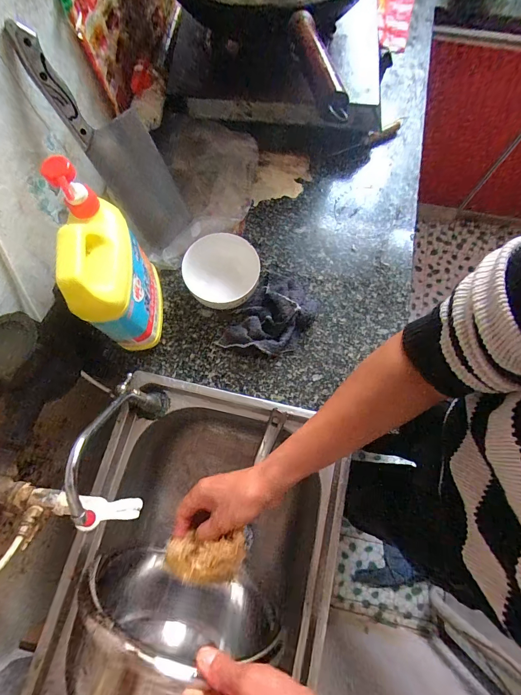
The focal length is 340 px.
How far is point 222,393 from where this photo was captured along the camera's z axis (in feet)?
1.68

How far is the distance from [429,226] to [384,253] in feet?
3.62

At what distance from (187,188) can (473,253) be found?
4.620 ft

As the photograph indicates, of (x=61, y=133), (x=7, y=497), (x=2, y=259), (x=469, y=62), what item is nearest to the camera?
(x=7, y=497)

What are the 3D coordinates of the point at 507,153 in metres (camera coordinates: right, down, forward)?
(0.842, -0.663, 1.144)

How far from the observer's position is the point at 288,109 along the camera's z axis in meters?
0.59

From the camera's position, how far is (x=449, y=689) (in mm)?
801

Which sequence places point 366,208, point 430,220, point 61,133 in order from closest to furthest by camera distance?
1. point 61,133
2. point 366,208
3. point 430,220

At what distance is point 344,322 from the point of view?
55.3 cm

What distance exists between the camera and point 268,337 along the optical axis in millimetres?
522

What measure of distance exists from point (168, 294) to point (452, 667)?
48.73 inches

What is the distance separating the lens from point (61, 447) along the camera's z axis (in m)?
0.58

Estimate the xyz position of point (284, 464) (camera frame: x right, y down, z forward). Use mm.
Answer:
(25, 119, 340)

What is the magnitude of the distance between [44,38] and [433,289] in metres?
1.44

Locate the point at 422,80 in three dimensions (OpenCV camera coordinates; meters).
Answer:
(0.339, -0.558, 0.701)

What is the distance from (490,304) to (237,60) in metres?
0.66

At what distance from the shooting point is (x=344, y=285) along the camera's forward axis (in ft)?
1.87

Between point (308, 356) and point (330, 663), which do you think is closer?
point (308, 356)

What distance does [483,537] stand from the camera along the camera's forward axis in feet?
0.92

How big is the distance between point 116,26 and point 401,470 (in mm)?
952

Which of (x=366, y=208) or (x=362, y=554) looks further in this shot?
(x=362, y=554)

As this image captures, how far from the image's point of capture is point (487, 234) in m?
1.53

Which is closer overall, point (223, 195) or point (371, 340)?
point (371, 340)
